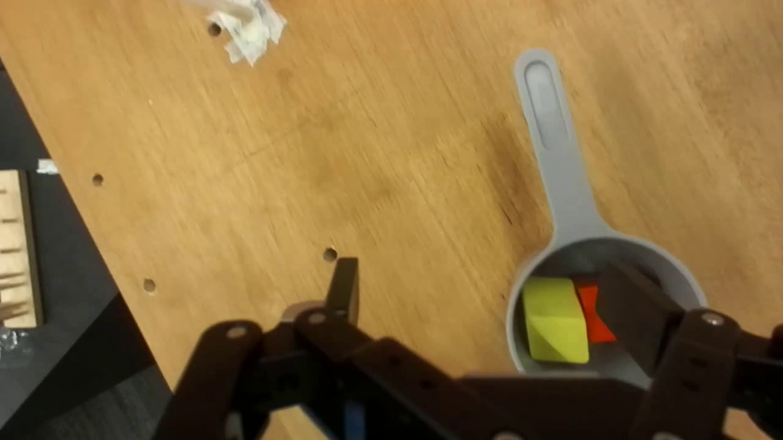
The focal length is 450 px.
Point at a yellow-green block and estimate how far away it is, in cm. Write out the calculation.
Location: (555, 324)
Endpoints: (550, 278), (560, 361)
Apparent size = sqrt((560 - 550)^2 + (361 - 278)^2) = 84 px
Actual size: about 4.3 cm
Distance from the camera = focal length * actual size / apparent size = 450 * 4.3 / 84 = 23.0 cm
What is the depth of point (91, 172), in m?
0.307
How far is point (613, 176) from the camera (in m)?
0.249
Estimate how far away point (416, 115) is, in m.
0.266
